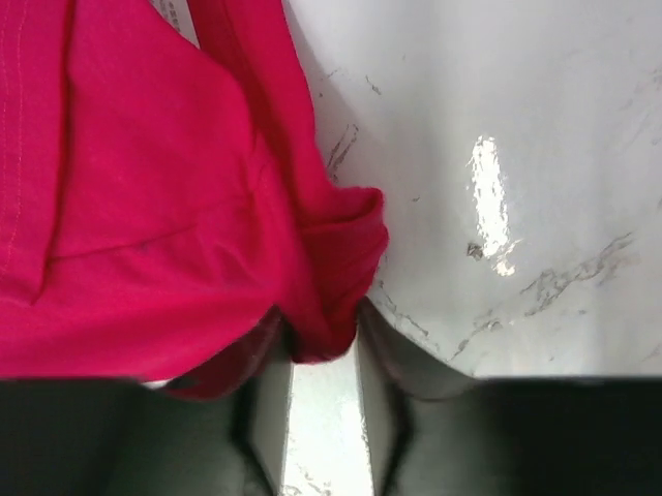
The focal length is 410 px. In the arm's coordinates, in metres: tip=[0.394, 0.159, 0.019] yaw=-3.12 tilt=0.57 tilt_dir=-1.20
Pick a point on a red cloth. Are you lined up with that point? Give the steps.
Red cloth: at (171, 207)
Spot straight below the gripper: (323, 305)
Error right in the image ≈ -0.056 m
Error up in the image ≈ 0.035 m
Image right, in the arm's axes = (cos(yaw), sin(yaw)) = (cos(-3.12), sin(-3.12)) = (-1.000, -0.022)
Image up, in the arm's axes = (-sin(yaw), cos(yaw)) = (0.022, -1.000)
Move = error right × image right + error up × image up = -0.056 × (-1.000, -0.022) + 0.035 × (0.022, -1.000) = (0.057, -0.034) m
Goal = tip + move = (0.394, 0.159) + (0.057, -0.034) = (0.451, 0.125) m
Distance to move = √(0.057² + (-0.034)²) = 0.066 m
Lined up (within 0.02 m)? 0.066 ≥ 0.02, so no
